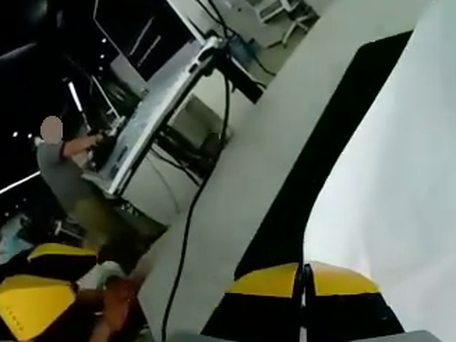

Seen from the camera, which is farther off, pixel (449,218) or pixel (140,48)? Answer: pixel (140,48)
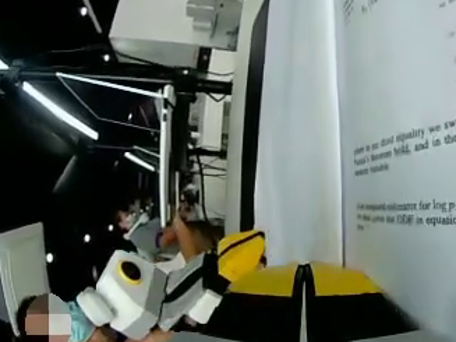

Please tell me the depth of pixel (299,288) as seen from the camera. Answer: 9.7 centimeters
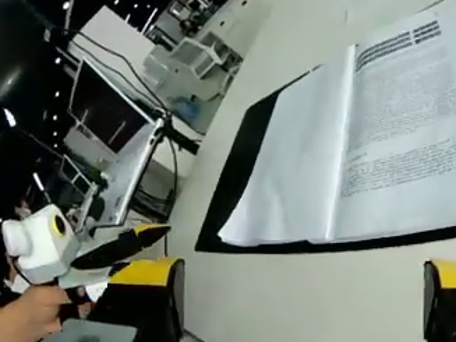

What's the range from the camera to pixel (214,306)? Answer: 36.6 centimeters
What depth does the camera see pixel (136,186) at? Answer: 61.6 centimeters
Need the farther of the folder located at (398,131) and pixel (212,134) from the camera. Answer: pixel (212,134)
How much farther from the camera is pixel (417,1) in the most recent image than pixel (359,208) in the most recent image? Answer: 7.4 centimeters
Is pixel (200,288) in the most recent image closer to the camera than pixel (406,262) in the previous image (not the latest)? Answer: no
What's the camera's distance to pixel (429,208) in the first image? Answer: 14.2 centimeters
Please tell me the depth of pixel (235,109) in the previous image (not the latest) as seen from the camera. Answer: 54.5 centimeters
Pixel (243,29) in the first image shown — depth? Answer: 342.9 centimeters
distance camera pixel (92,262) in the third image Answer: 31.6 centimeters
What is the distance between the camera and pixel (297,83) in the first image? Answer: 41.8 centimeters
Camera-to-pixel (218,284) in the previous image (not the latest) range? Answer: 24.9 centimeters
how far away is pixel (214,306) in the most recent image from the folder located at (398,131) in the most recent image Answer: 31.0 centimeters
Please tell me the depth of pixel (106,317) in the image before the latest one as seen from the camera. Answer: 24.4 centimeters
